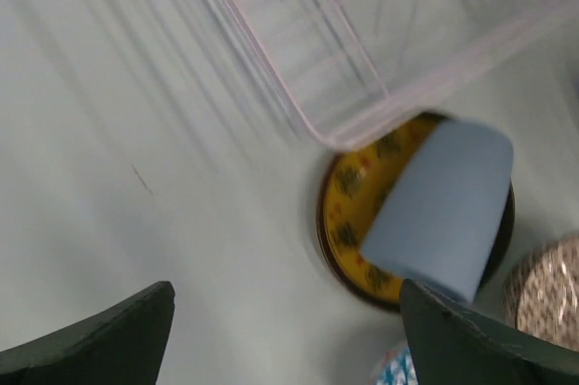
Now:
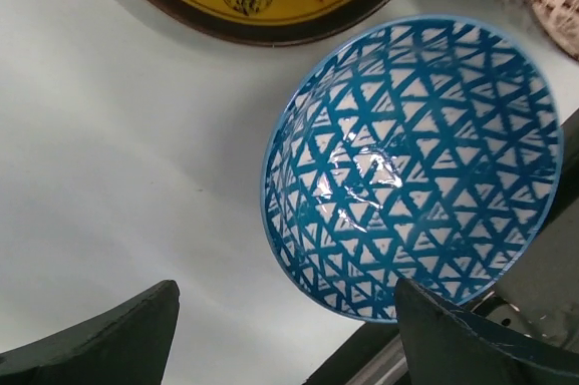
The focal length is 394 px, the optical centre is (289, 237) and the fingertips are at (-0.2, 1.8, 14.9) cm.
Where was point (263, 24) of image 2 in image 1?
[382, 299]
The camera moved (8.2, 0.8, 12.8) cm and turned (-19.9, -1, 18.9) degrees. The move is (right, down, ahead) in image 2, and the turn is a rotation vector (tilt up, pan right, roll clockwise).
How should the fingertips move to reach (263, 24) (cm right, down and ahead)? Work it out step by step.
Match in image 1: (382, 299)
Lens distortion: small
Without the rotation = (382, 299) rotated by (19.9, 1, -18.9) degrees = (384, 127)
Disparity in x = 384 - 263 = 121 px
Pixels from centre = 384 - 289 = 95 px
Depth = (focal length * move right - pixels from centre * move ahead) / disparity = (394 * 8.2 - 95 * 12.8) / 121 = (3230.8 - 1216) / 121 = 2014.8 / 121 = 16.7 cm
Right of the camera = (x - centre x) * depth / focal length = (263 - 289) * 16.7 / 394 = -1.1 cm
Down from the camera = (y - centre y) * depth / focal length = (24 - 237) * 16.7 / 394 = -9.0 cm
From the fingertips = (right, down, depth) - fingertips = (-1.1, -9.0, 16.7) - (-0.2, 1.8, 14.9) = (-0.9, -10.8, 1.8) cm
Would the fingertips close on that exact spot? no
